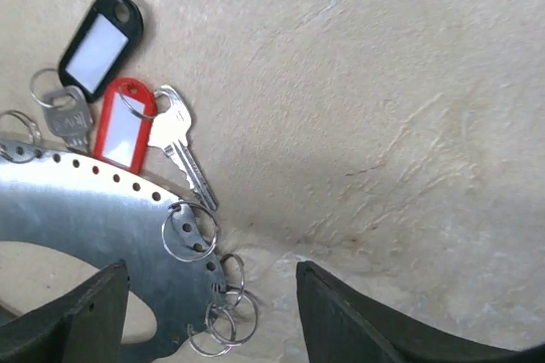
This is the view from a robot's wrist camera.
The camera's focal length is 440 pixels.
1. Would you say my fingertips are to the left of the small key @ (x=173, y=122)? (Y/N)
N
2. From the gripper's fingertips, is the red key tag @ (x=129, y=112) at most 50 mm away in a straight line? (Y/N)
N
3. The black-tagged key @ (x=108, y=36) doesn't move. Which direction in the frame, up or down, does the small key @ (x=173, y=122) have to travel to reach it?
up
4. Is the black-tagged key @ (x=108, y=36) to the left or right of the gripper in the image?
left
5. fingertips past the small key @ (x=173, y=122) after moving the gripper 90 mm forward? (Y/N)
Y
